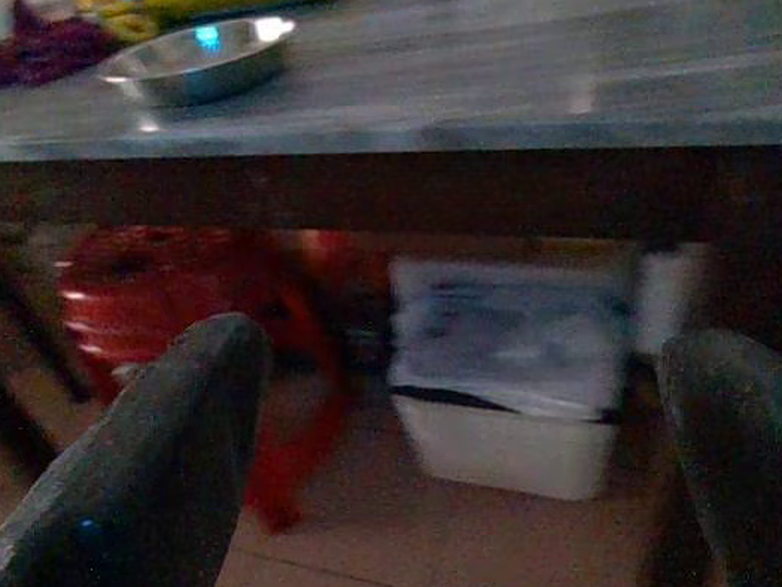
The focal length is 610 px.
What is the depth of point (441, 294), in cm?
95.3
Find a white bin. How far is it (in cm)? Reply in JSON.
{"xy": [505, 450], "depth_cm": 87.6}
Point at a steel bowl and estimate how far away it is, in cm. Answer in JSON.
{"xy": [197, 78], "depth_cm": 44.1}
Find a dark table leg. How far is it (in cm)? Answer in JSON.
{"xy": [779, 212], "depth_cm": 34.2}
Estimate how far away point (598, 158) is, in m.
0.35
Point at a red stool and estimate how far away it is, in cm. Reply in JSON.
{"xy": [177, 282], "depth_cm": 76.3}
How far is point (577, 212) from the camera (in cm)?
38.9
